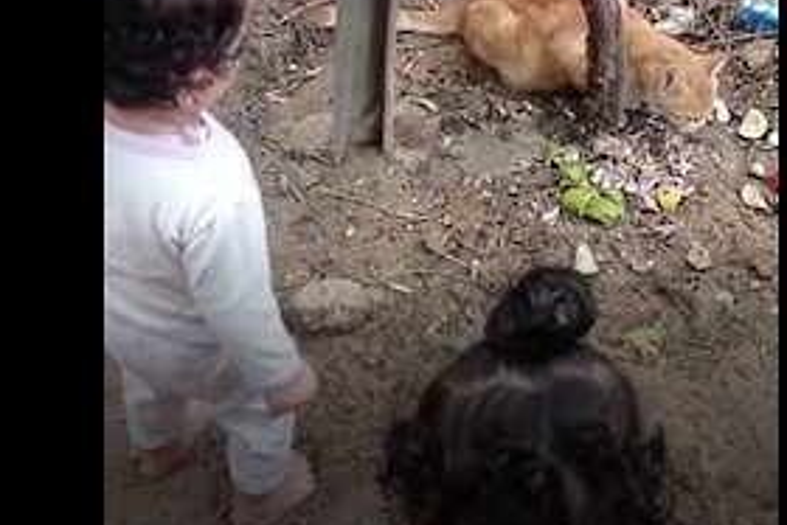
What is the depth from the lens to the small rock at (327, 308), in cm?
147.9
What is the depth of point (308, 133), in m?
1.65
